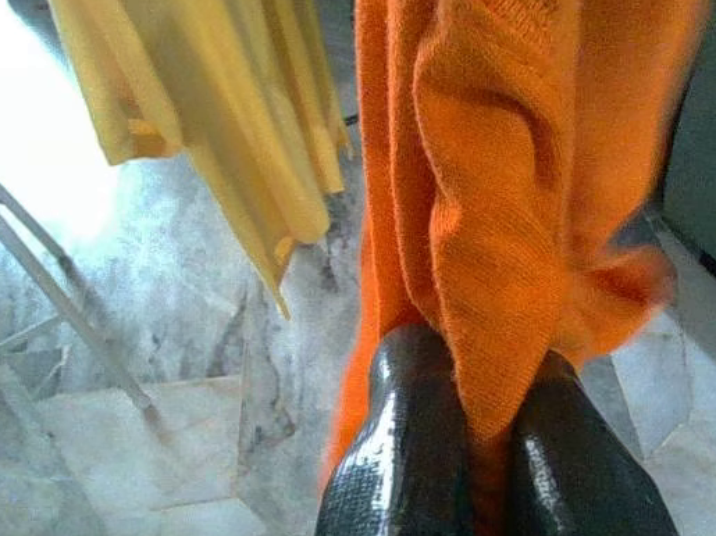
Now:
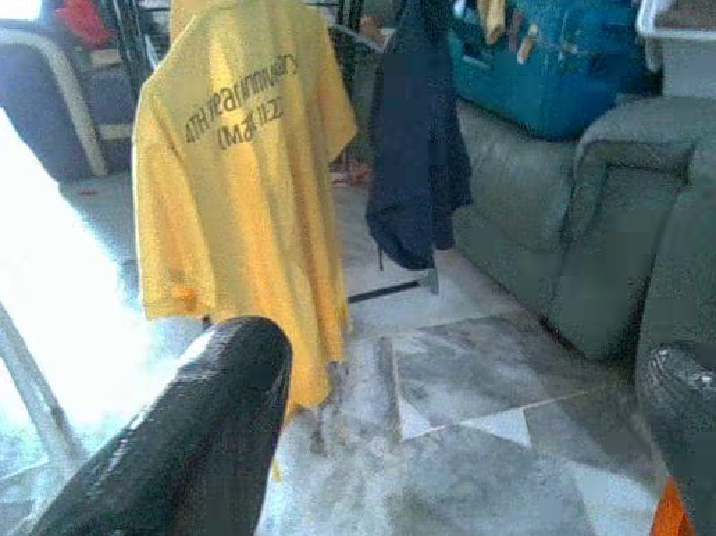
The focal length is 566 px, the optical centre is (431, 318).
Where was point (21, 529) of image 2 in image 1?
[56, 375]
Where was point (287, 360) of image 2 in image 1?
on the gripper
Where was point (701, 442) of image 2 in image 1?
on the gripper
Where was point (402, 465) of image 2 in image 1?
hidden
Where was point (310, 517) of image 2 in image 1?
[327, 352]
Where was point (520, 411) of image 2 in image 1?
hidden
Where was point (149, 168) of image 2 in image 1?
out of view
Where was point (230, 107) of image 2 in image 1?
out of view
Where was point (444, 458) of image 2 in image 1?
hidden
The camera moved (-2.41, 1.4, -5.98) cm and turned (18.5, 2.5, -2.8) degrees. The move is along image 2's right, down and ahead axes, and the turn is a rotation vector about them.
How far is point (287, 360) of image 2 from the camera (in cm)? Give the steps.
Same point in image 1: it moves with the camera, so can't triangulate
Depth ≈ 9.8 cm
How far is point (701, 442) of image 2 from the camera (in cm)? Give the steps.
Same point in image 1: it moves with the camera, so can't triangulate
Depth ≈ 8.2 cm
